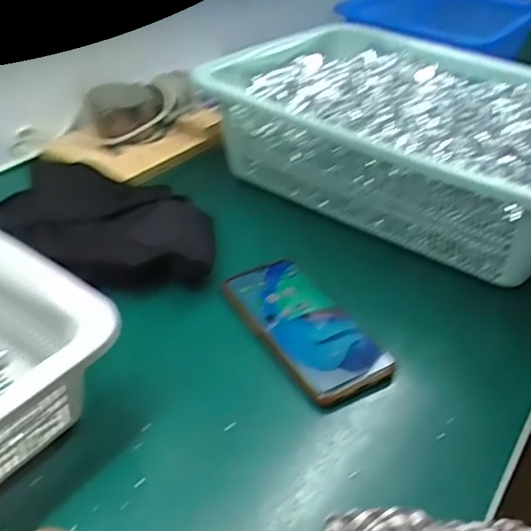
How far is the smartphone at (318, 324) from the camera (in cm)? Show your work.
Edges: (242, 273), (364, 390)
Real size across the line of sight ~ 14.0 cm
Size in the image = sqrt((364 - 242)**2 + (390 - 273)**2) = 169 px
Focal length ~ 580 px
Distance from the camera = focal length * real size / size in the image = 580 * 14.0 / 169 = 48.0 cm
